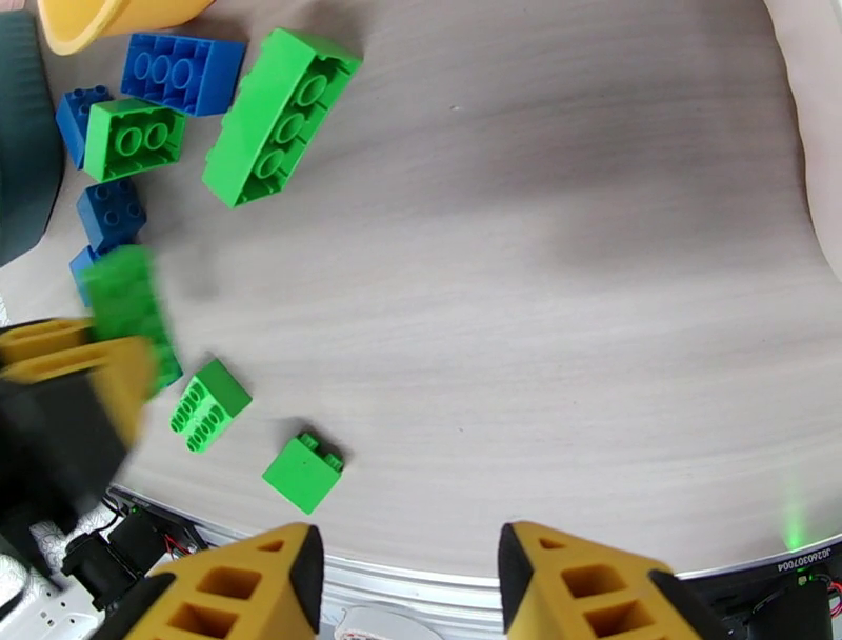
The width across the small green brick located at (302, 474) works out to 3 cm.
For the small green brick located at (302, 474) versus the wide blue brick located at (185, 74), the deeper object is the small green brick.
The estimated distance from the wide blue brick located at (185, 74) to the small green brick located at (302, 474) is 19 cm.
